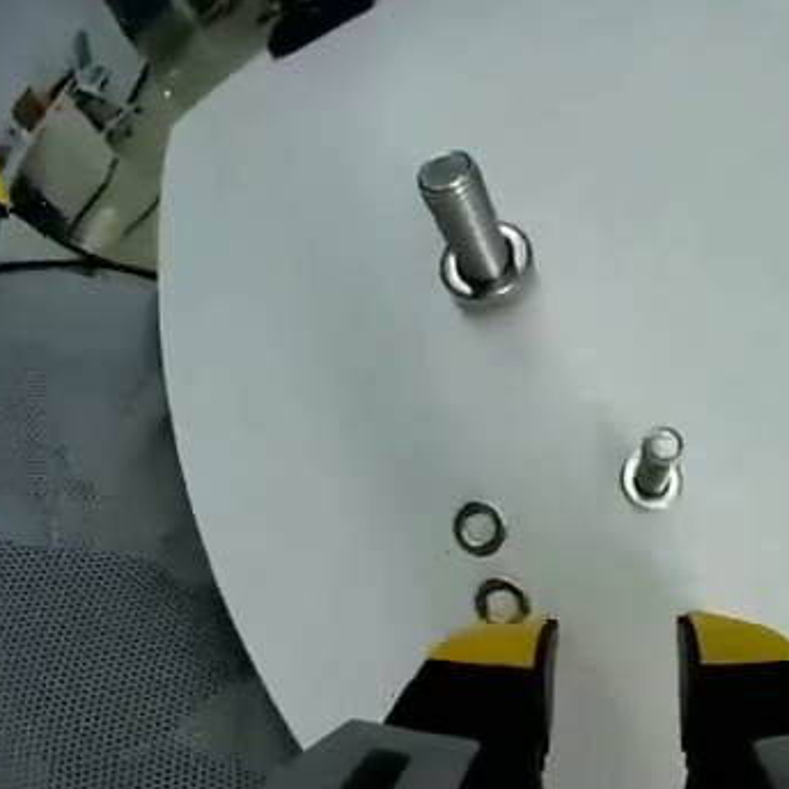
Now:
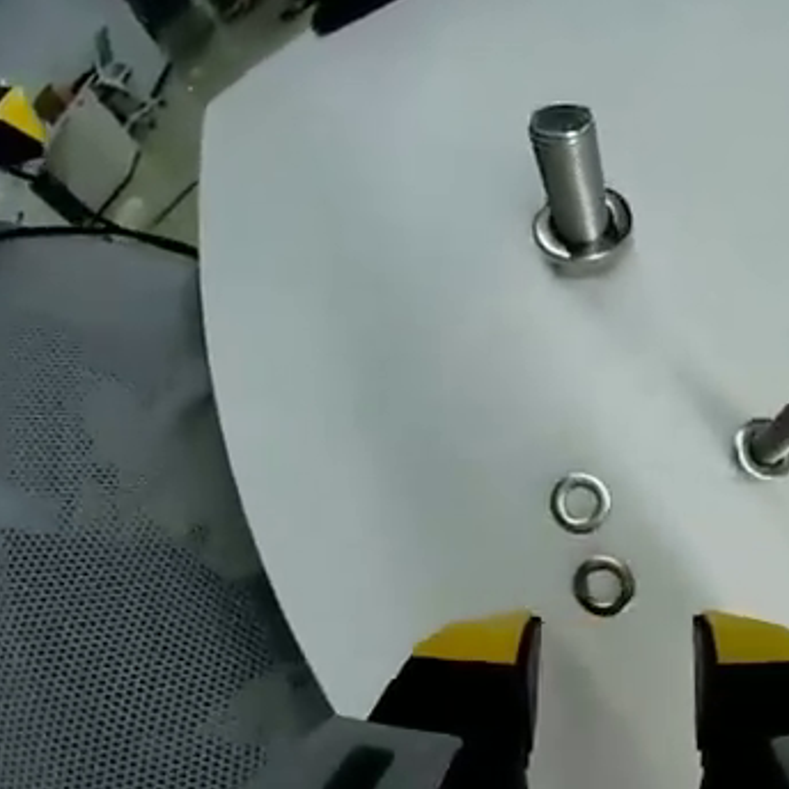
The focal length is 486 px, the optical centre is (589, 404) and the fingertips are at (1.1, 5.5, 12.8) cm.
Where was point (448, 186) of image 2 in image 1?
[375, 221]
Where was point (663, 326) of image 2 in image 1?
[563, 357]
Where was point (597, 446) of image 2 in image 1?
[497, 474]
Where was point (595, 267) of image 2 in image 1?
[501, 301]
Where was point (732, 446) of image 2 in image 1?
[619, 474]
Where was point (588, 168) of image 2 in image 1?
[481, 212]
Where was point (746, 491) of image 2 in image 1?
[631, 516]
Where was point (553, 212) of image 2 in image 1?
[455, 252]
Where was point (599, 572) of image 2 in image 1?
[498, 592]
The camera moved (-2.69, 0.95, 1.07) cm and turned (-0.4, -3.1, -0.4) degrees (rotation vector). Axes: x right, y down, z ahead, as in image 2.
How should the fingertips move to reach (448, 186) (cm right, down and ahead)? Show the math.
In image 1: (375, 221)
Lens distortion: too large to triangulate
Estimated depth ~ 20.5 cm
Right of the camera ~ -6.6 cm
Down from the camera ~ -10.2 cm
Offset = (right, down, depth) - fingertips = (-6.6, -10.2, 20.5) - (1.1, 5.5, 12.8) = (-7.7, -15.7, 7.7) cm
Would the fingertips close on that exact spot? no
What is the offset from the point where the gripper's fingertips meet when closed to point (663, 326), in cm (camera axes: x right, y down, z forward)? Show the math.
In image 1: (563, 357)
Lens distortion: small
With the camera's turn undone = (563, 357) rotated by (0.4, 3.1, 0.4) degrees = (590, 354)
Shift in x = 590 - 663 = -73 px
Pixels from centre = 590 - 589 = 1 px
Depth = (focal length * move right - pixels from centre * move ahead) / shift = (486 * (-2.69) - 1 * 1.07) / (-73) = (-1307.34 - 1.07) / (-73) = -1308.41 / (-73) = 17.9 cm
Right of the camera = (x - centre x) * depth / focal length = (663 - 589) * 17.9 / 486 = 2.7 cm
Down from the camera = (y - centre y) * depth / focal length = (326 - 404) * 17.9 / 486 = -2.9 cm
Offset = (right, down, depth) - fingertips = (2.7, -2.9, 17.9) - (1.1, 5.5, 12.8) = (1.6, -8.4, 5.1) cm
Would the fingertips close on that exact spot? no
